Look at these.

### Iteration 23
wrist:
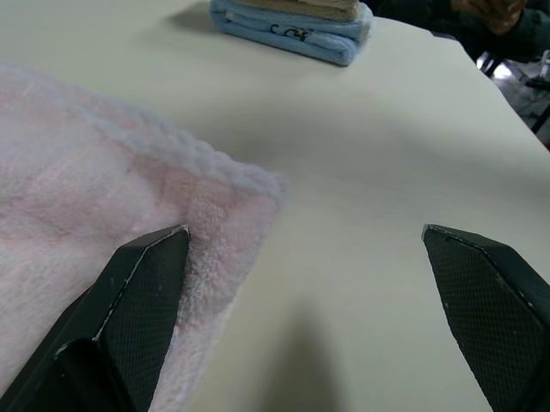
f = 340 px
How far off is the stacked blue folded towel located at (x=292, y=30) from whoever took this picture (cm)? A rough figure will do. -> 33
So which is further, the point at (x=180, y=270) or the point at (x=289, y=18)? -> point at (x=289, y=18)
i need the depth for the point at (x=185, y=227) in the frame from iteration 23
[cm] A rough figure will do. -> 9

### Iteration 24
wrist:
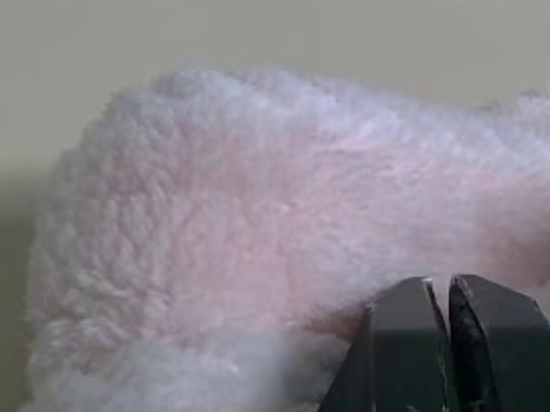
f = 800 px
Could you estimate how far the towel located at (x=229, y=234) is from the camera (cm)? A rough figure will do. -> 9
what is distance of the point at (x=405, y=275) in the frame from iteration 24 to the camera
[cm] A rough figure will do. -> 11

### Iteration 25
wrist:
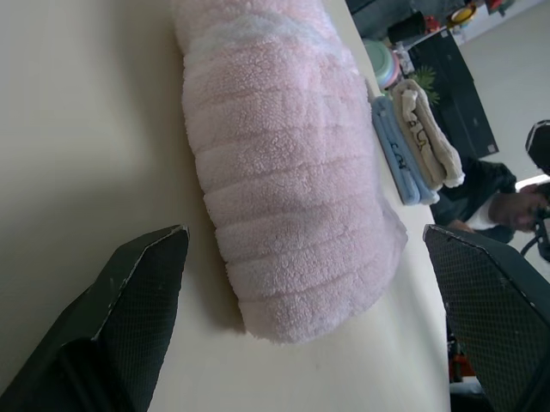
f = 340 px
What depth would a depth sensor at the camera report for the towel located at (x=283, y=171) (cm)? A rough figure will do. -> 9
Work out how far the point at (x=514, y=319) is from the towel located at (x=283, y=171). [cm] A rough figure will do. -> 6

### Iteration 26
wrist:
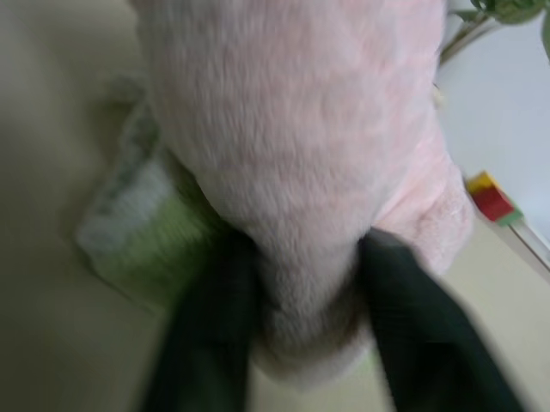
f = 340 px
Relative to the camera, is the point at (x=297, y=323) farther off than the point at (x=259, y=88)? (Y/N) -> Y
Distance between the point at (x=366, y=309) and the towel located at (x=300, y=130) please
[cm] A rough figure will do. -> 4
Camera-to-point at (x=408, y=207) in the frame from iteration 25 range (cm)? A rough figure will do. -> 48
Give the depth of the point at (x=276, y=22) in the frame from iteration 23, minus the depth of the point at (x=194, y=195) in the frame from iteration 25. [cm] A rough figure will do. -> 23
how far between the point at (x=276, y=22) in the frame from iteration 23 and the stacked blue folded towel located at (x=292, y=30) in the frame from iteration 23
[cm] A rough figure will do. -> 2
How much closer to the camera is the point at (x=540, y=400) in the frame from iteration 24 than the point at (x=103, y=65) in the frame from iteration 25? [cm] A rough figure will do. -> 3
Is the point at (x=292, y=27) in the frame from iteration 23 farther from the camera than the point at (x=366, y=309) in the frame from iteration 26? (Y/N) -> Y
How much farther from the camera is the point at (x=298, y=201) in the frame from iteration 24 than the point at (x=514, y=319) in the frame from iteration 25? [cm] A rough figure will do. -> 4
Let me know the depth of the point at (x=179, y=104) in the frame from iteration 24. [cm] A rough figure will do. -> 9
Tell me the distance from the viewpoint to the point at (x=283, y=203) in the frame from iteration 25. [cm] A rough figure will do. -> 9
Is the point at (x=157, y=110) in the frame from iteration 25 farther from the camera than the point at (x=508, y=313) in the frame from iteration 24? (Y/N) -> Y
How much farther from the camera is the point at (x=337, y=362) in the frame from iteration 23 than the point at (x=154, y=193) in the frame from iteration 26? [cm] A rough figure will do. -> 3
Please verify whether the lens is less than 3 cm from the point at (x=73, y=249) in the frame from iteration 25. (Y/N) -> N
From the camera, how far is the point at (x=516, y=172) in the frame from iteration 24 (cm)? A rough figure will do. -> 12
